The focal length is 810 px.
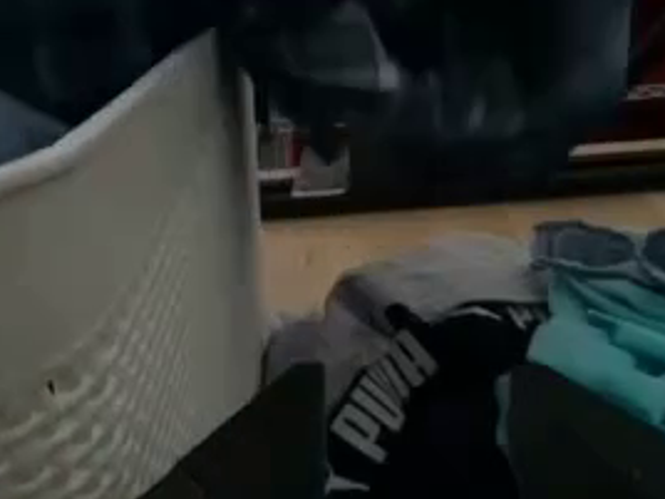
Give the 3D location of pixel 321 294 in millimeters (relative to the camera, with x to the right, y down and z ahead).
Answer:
(-8, 33, 586)

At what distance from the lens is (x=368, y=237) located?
2.253 ft

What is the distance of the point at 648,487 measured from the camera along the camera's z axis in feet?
0.23

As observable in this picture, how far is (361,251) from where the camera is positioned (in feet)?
2.16

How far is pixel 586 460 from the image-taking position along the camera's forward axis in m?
0.08

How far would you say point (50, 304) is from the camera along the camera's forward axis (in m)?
0.10

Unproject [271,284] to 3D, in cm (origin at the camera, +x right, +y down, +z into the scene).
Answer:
(-4.6, 2.7, 60.9)

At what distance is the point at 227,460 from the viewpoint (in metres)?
0.08

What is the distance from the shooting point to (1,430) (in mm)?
104

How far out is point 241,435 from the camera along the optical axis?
82 mm

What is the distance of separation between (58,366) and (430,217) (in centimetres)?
62.8

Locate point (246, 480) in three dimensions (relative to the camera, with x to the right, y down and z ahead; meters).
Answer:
(-0.008, 0.021, 0.072)

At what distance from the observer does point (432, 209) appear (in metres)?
0.73
